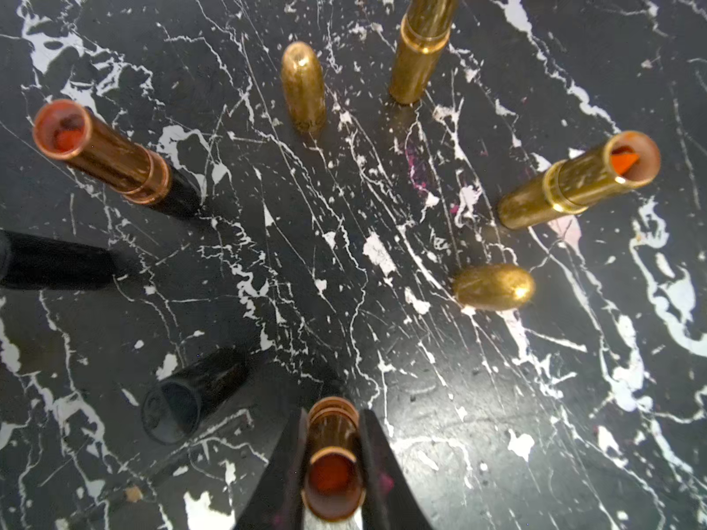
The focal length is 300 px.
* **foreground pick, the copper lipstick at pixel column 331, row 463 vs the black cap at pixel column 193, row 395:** copper lipstick
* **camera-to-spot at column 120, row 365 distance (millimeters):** 133
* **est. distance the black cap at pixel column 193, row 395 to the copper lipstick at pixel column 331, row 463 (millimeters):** 54
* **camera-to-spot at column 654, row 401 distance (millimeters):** 145
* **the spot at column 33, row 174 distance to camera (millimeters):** 137
